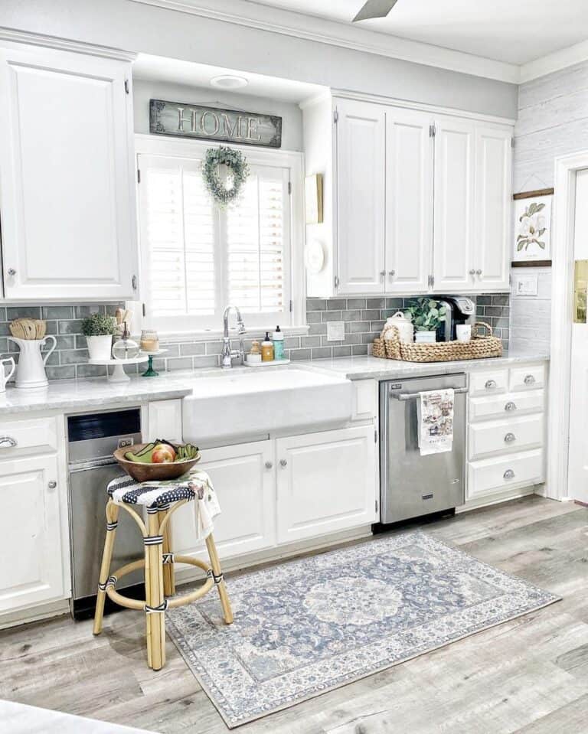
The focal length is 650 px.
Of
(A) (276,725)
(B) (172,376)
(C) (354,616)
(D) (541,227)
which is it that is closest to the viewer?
(A) (276,725)

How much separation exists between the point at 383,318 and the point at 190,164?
1.56 metres

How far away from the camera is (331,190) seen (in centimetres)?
359

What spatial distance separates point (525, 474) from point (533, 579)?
117 centimetres

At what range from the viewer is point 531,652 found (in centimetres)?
244

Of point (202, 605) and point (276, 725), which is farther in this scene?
point (202, 605)

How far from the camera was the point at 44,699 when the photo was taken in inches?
85.7

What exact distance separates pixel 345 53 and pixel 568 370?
2.32m

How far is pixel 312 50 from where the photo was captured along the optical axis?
342cm

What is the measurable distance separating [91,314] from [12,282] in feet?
1.76

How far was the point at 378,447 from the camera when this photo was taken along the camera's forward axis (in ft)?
11.5

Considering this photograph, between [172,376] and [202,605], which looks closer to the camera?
[202,605]

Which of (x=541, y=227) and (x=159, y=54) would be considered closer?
(x=159, y=54)

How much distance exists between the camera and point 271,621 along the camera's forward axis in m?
2.67

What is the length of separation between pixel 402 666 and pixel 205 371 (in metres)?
1.81

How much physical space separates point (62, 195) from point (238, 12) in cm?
126

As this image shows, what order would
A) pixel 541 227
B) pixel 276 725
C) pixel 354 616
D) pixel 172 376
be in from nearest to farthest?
pixel 276 725, pixel 354 616, pixel 172 376, pixel 541 227

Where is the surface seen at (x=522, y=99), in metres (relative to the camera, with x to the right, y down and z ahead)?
(1.49, -1.74, 4.21)

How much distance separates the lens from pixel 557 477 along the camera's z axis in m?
4.15

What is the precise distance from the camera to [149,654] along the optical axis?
2.35 meters

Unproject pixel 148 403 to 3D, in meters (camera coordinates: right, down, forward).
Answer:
(-0.64, 0.16, 2.81)

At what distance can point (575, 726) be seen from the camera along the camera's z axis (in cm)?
203

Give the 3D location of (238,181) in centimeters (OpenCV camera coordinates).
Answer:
(-31, -103, 358)
